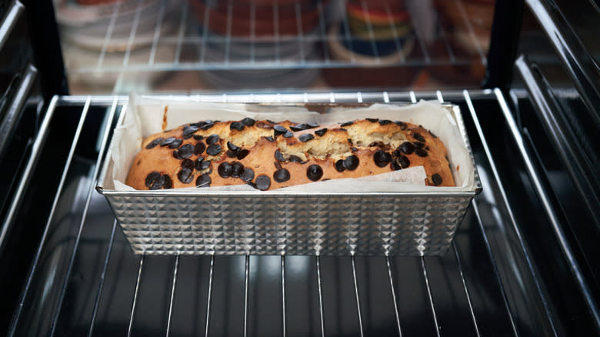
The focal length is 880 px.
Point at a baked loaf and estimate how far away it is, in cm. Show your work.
Location: (285, 155)
Edges: (133, 161), (445, 148)
Span in pixels = √((445 - 133)² + (161 - 148)²) = 312 px
Real span ≈ 20.9 cm
Distance = focal length · real span / span in pixels = 880 · 20.9 / 312 = 58.9 cm
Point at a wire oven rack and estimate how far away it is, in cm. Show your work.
Location: (270, 285)
Edges: (8, 220), (535, 270)
Span in pixels = √((535 - 8)² + (270 - 220)²) = 529 px
Real span ≈ 34.4 cm
Distance = focal length · real span / span in pixels = 880 · 34.4 / 529 = 57.2 cm
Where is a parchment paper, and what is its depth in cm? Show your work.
Location: (193, 112)
Edges: (116, 128), (467, 152)
Span in pixels = √((467 - 116)² + (152 - 128)²) = 352 px
Real span ≈ 24.8 cm
Distance = focal length · real span / span in pixels = 880 · 24.8 / 352 = 62.0 cm
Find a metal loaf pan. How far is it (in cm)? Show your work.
Location: (290, 220)
Edges: (118, 220), (462, 217)
Span in pixels = √((462 - 118)² + (220 - 217)²) = 344 px
Real span ≈ 22.0 cm
Distance = focal length · real span / span in pixels = 880 · 22.0 / 344 = 56.3 cm
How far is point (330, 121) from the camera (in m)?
0.627
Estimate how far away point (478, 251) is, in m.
0.590
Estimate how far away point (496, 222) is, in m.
0.607
